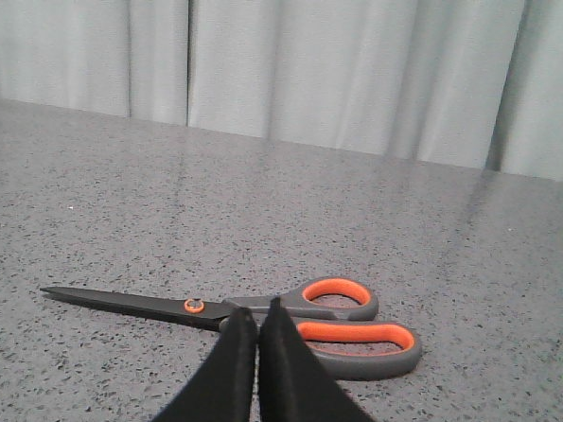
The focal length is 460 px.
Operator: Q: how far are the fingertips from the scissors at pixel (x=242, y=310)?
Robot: 1.2 cm.
